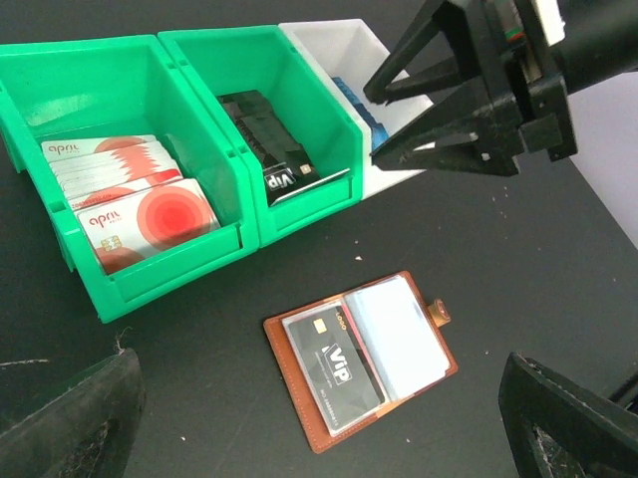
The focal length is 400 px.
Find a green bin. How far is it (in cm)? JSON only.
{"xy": [110, 87], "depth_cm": 29.2}
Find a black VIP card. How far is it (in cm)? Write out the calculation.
Location: (340, 375)
Edge pixels: (313, 313), (358, 418)
Size in the image = sqrt((358 - 313)^2 + (418 - 313)^2) = 114 px
True size ≈ 8.5 cm
Distance from the camera = focal length * true size / size in the image = 400 * 8.5 / 114 = 29.8 cm
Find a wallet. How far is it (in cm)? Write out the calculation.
Location: (293, 331)
Edge pixels: (345, 292), (390, 409)
Size in the image = sqrt((390 - 345)^2 + (409 - 292)^2) = 125 px
True size ≈ 9.8 cm
Distance from the camera = focal length * true size / size in the image = 400 * 9.8 / 125 = 31.4 cm
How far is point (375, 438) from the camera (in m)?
0.296
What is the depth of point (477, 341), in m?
0.381
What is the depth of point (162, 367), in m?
0.260
